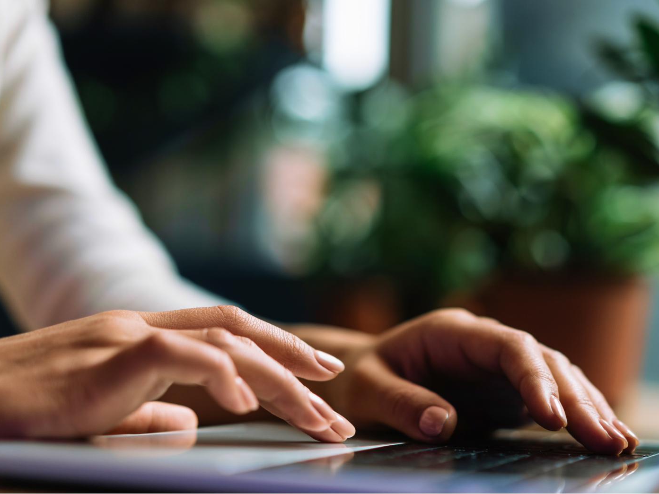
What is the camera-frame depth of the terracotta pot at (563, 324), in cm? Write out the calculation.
Edge pixels: (475, 306), (648, 306)
Actual size across the line of sight ~ 24.8 cm
Size in pixels = 648 - 475 = 173 px
Focal length ~ 630 px
Depth = focal length * actual size / size in pixels = 630 * 24.8 / 173 = 90.3 cm
